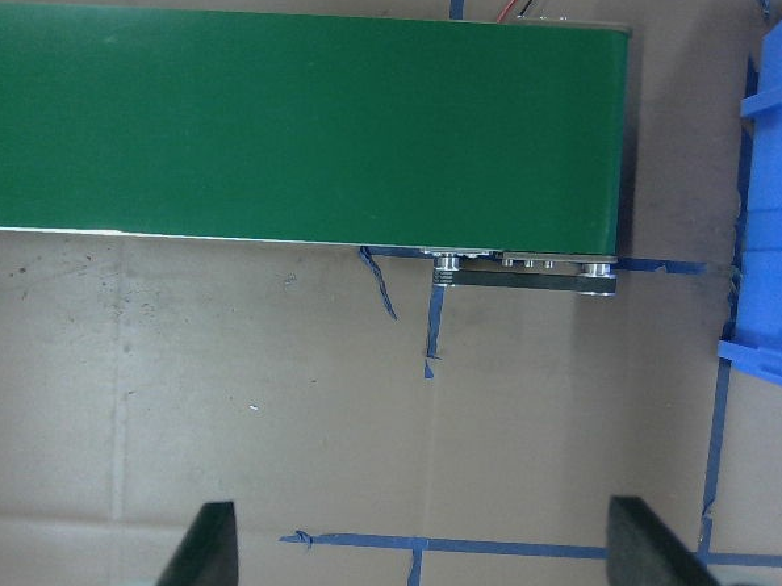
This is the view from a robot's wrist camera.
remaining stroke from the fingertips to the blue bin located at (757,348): 29.2 centimeters
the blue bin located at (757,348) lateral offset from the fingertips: Right 27.2 centimeters
